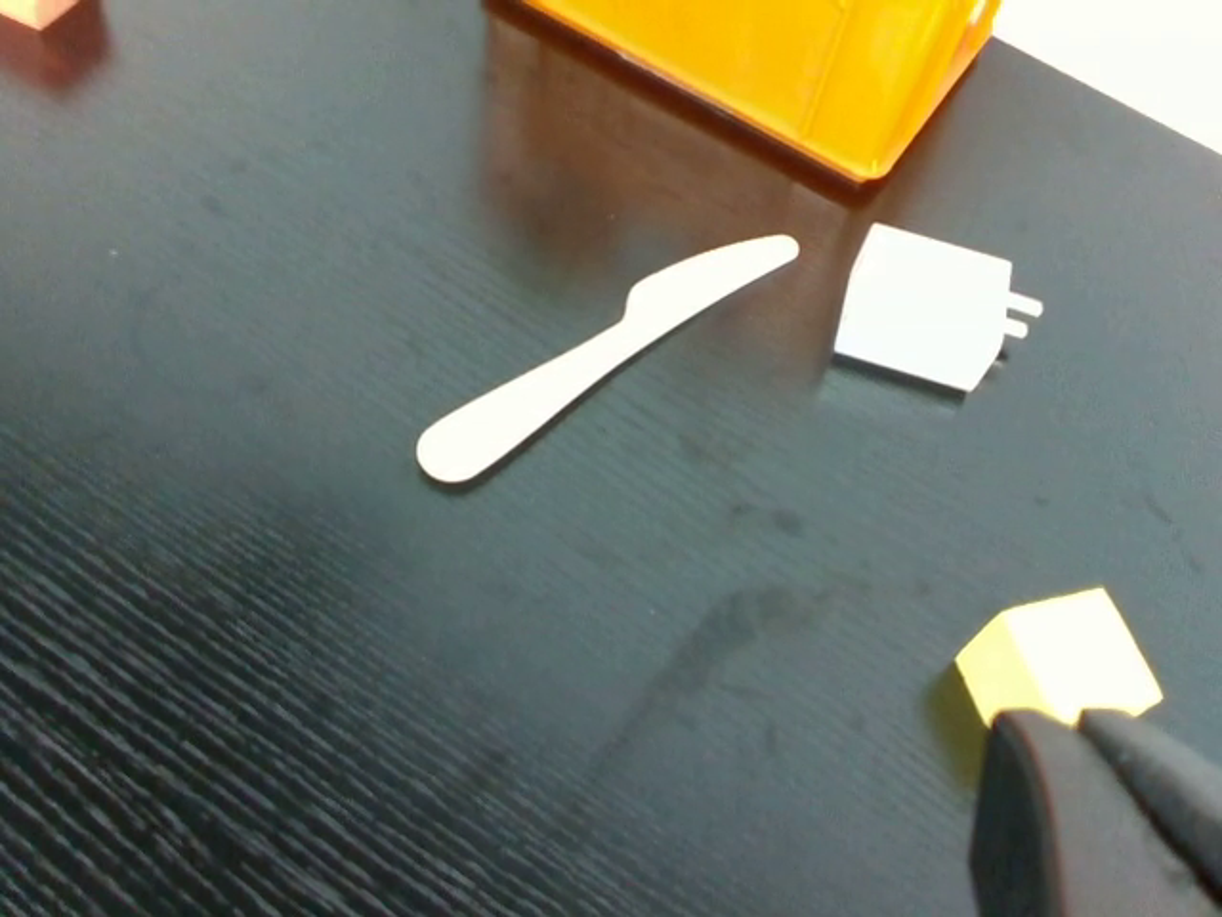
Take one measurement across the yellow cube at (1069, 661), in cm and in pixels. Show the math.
True span ~ 5.0 cm
Edge pixels: (964, 685), (1136, 647)
Apparent span = sqrt((1136 - 964)**2 + (685 - 647)**2) = 176 px
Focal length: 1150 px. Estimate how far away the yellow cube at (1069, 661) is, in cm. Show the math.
Depth = focal length * true span / apparent span = 1150 * 5.0 / 176 = 32.7 cm
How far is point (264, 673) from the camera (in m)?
0.329
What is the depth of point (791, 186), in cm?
46.4
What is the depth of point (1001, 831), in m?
0.108
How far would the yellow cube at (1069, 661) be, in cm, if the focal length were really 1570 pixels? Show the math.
Depth = focal length * true span / apparent span = 1570 * 5.0 / 176 = 44.6 cm
